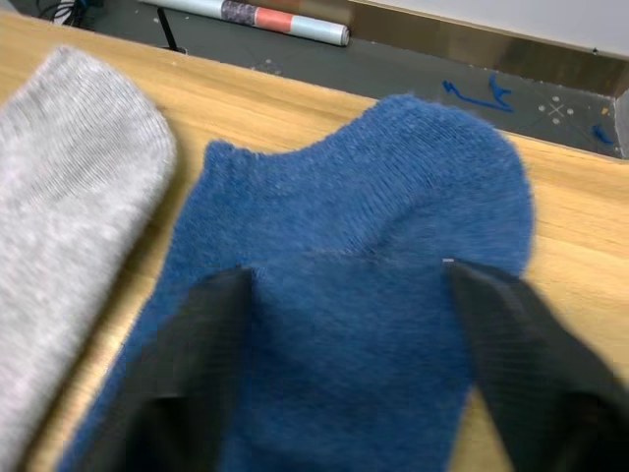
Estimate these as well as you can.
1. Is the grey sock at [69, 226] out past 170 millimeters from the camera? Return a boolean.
false
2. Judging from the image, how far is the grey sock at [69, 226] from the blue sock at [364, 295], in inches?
The distance from the grey sock at [69, 226] to the blue sock at [364, 295] is 3.8 inches.
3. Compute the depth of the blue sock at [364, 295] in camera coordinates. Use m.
Relative to the camera, the blue sock at [364, 295] sits at a depth of 0.103 meters.
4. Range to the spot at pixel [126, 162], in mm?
The distance from the camera to the spot at pixel [126, 162] is 132 millimeters.
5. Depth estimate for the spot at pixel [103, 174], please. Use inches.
The depth of the spot at pixel [103, 174] is 5.2 inches.
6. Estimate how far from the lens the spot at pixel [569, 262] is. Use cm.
The distance from the camera to the spot at pixel [569, 262] is 11.6 centimeters.
